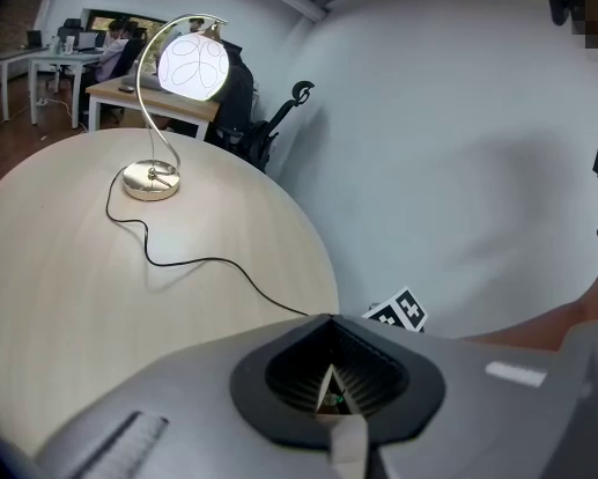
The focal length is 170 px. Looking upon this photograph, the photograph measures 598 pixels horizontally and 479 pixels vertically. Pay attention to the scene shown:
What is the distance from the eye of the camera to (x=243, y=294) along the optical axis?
1.122ft

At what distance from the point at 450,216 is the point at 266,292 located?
64.5 centimetres

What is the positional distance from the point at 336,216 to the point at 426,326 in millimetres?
701

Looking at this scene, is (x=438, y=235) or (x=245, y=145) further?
(x=245, y=145)

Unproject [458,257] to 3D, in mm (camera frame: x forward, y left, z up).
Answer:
(449, -540, -69)

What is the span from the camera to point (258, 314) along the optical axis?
0.33 metres

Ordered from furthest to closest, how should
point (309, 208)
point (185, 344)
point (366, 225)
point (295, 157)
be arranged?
point (295, 157) → point (309, 208) → point (366, 225) → point (185, 344)

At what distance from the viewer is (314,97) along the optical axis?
1.33 metres

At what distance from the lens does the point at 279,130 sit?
1854mm

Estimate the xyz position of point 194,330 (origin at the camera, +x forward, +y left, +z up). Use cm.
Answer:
(25.6, 17.3, -14.7)

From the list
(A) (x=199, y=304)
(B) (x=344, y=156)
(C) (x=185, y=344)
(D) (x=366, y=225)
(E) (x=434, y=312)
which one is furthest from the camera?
(B) (x=344, y=156)

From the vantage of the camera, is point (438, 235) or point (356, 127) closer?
point (438, 235)

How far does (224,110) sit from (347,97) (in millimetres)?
874

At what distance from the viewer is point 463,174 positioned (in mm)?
437

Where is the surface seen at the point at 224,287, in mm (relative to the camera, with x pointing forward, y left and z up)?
(332, 146, -94)

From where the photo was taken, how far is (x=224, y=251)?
384 millimetres

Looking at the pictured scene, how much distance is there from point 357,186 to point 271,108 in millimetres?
2303

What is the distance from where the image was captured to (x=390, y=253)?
676 millimetres

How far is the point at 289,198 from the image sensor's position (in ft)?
2.20

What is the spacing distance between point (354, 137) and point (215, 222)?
2.960 ft

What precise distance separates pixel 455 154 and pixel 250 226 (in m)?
0.77

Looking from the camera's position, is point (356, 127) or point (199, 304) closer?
point (199, 304)

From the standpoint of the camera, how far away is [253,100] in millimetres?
2579
